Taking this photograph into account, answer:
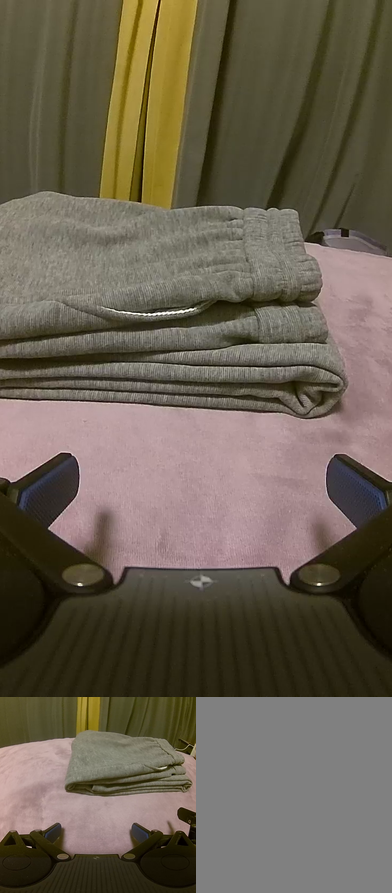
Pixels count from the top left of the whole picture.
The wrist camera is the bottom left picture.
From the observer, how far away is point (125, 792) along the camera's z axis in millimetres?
206

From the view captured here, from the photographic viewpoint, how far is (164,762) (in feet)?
0.664

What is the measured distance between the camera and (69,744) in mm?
403

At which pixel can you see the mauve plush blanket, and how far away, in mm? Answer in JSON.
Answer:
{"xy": [20, 781], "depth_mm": 225}

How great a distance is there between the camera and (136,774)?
0.191m

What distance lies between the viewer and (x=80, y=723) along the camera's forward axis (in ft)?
2.978

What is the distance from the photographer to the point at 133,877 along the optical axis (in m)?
0.045

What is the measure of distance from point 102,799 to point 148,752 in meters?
0.171

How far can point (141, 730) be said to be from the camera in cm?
107.7

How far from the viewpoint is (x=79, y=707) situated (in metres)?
0.794

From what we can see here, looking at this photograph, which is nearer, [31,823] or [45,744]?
[31,823]

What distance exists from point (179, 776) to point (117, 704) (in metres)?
1.067

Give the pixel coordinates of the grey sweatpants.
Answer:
(124, 763)

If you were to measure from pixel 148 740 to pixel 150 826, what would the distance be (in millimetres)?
255

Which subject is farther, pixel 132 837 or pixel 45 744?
pixel 45 744

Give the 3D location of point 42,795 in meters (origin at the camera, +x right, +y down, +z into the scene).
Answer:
(-0.107, 0.001, 0.199)

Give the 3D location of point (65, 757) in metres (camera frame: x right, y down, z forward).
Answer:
(-0.098, -0.118, 0.323)

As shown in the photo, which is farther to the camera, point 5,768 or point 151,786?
point 5,768

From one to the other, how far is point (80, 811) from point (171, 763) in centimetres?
22.0
